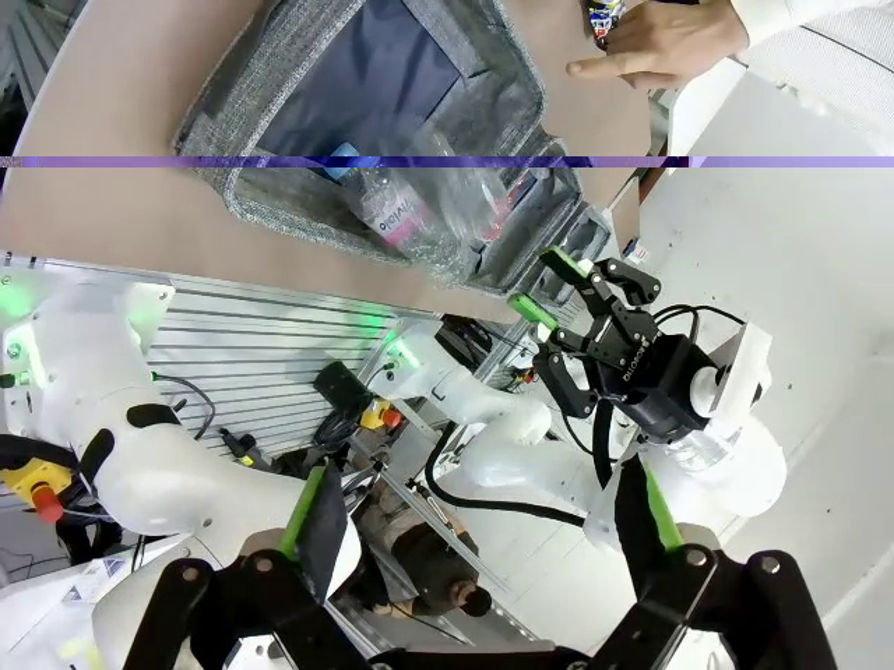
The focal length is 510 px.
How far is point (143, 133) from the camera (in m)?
0.269
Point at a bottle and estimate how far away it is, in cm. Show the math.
Pixel: (383, 201)
Endpoints: (381, 238), (421, 198)
Span in pixels = sqrt((421 - 381)^2 + (238 - 198)^2) = 57 px
Actual span ≈ 5.0 cm
Depth = focal length * actual span / span in pixels = 510 * 5.0 / 57 = 44.7 cm
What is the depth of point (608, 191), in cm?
114.4
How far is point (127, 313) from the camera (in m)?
0.505
